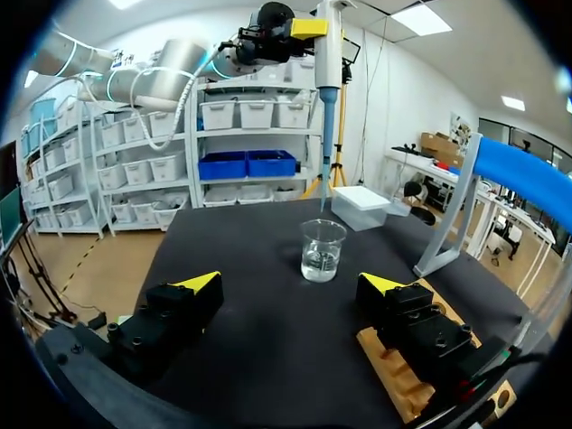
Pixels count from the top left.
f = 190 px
Could you tell me how far apart the surface at [195, 118] and the surface at [379, 159] really are, in m? Number only.
Answer: 2.41
What's the distance from my viewpoint to the surface at [260, 73], in m? Number only.
Answer: 1.29
What is the true 3D distance from the surface at [370, 353] to the surface at [329, 78], in m? Number only.
Answer: 0.31
Would you say the surface at [195, 118] or the surface at [329, 78] is farther from the camera?
Answer: surface at [195, 118]
Does the surface at [343, 234] appear closer to the camera than the surface at [166, 198] in this picture? Return a boolean.
Answer: true
Of the two, the surface at [370, 353] and the surface at [379, 159], which is closest to the camera?
Answer: surface at [370, 353]
